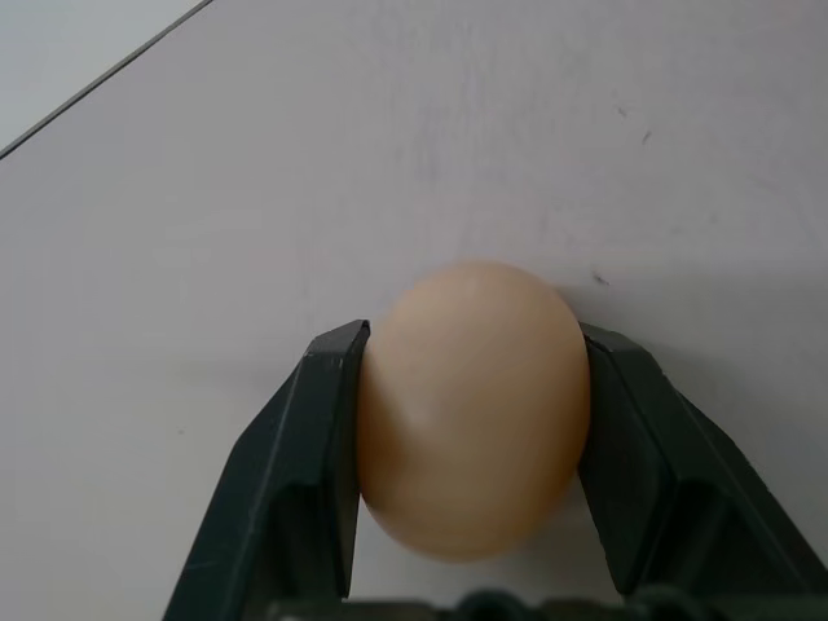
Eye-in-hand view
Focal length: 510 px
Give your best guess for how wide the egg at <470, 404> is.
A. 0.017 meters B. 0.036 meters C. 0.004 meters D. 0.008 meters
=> B.
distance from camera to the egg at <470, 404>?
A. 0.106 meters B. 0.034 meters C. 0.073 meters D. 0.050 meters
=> C.
